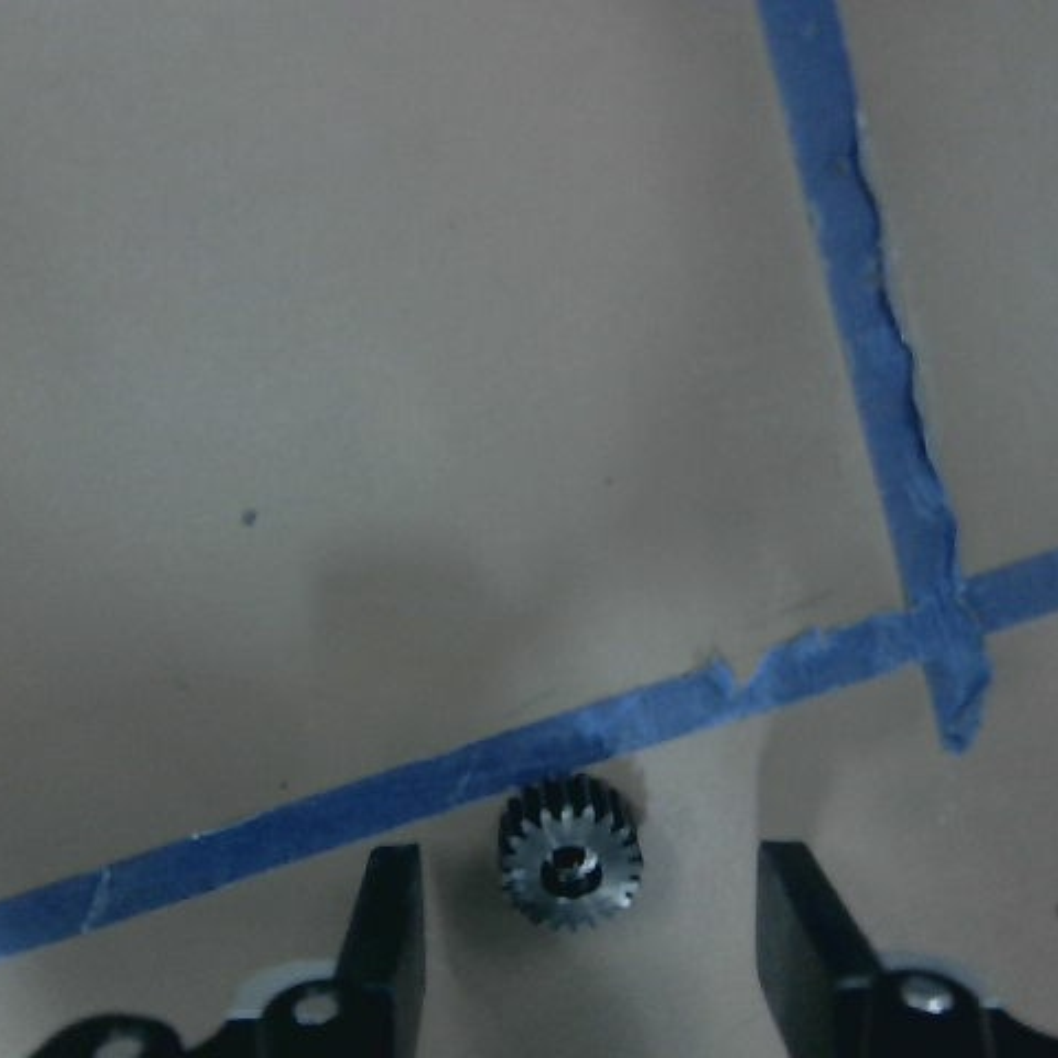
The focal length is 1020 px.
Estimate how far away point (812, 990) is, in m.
0.125
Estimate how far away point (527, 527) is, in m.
0.150
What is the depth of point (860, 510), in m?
0.151
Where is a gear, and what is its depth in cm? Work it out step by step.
Location: (569, 843)
Opposite edges: (552, 782), (584, 924)
Apparent size = √((584 - 552)² + (924 - 782)²) = 146 px
True size ≈ 2.3 cm
Distance = focal length · true size / apparent size = 1020 · 2.3 / 146 = 16.1 cm
